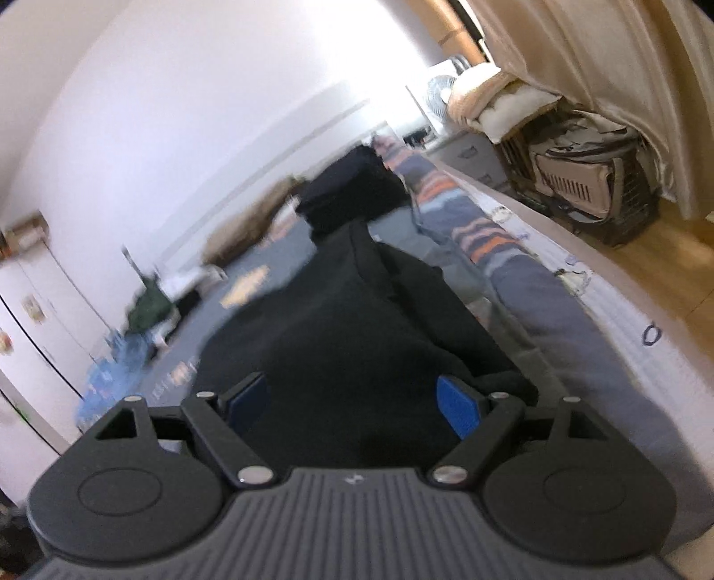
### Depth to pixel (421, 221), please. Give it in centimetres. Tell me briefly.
Around 56.9 centimetres.

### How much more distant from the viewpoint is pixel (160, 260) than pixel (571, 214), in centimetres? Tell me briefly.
It's 125.1 centimetres deeper.

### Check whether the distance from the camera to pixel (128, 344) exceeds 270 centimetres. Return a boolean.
false

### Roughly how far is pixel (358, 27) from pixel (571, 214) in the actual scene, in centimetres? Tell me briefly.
I'd say 150.8 centimetres.

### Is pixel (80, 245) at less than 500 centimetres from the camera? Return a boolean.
true

